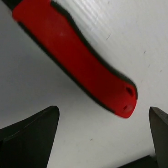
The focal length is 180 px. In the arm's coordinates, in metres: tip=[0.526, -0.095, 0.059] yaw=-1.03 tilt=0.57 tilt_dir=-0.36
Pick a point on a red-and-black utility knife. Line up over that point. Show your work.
Red-and-black utility knife: pixel (81, 67)
Going straight down, the gripper lands at: (93, 98)
Gap right in the image ≈ -0.009 m
Gap up in the image ≈ 0.033 m
Image right, in the arm's axes = (cos(yaw), sin(yaw)) = (cos(-1.03), sin(-1.03)) = (0.515, -0.857)
Image up, in the arm's axes = (-sin(yaw), cos(yaw)) = (0.857, 0.515)
Move = gap right × image right + gap up × image up = -0.009 × (0.515, -0.857) + 0.033 × (0.857, 0.515) = (0.024, 0.025) m
New position = tip + move = (0.526, -0.095) + (0.024, 0.025) = (0.550, -0.070) m
Distance to move = √(0.024² + 0.025²) = 0.035 m
Lined up before moving (within 0.02 m)? 0.035 ≥ 0.02, so no
